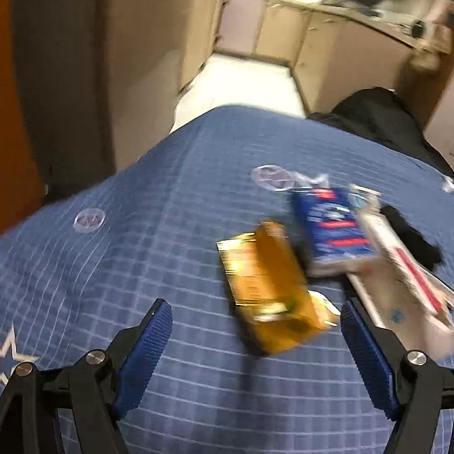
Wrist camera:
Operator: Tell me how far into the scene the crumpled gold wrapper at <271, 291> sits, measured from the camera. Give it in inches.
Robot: 7.1
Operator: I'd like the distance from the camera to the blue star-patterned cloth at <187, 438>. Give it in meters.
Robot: 0.132
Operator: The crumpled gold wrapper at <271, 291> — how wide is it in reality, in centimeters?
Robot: 5.2
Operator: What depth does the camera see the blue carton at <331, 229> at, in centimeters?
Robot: 20.6
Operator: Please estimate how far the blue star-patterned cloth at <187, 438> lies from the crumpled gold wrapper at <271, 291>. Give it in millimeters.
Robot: 116
